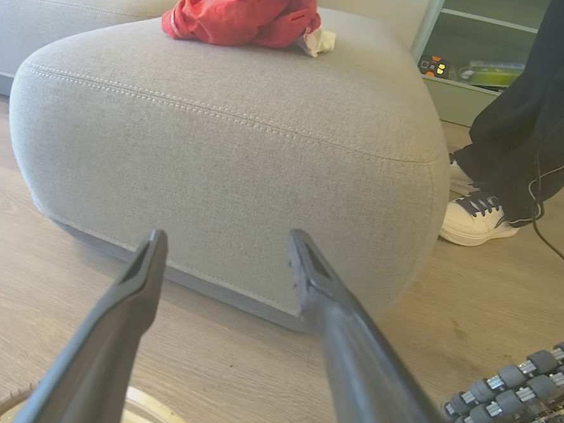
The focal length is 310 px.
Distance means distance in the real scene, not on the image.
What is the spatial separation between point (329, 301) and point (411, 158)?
0.264 metres

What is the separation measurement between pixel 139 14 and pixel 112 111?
0.542 m

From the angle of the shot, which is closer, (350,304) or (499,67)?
(350,304)

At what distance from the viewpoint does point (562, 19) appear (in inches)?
25.00

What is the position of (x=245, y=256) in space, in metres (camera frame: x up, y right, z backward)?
(-0.052, -0.043, -0.366)

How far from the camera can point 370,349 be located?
0.223 feet

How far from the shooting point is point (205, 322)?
489 millimetres

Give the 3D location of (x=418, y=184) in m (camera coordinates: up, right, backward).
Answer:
(0.026, 0.125, -0.310)

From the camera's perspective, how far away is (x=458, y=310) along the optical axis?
0.649 meters

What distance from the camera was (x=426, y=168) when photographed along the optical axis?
1.032ft

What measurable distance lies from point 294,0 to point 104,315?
15.66 inches

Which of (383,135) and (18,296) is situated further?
(18,296)

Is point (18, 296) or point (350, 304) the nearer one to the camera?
point (350, 304)

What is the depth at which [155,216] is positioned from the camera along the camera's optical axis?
1.211 ft

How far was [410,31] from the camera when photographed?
1478 millimetres

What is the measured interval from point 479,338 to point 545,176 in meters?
0.389

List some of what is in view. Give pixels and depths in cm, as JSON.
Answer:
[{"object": "clothing", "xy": [238, 13], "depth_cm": 35.5}]

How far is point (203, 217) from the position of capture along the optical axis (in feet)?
1.146
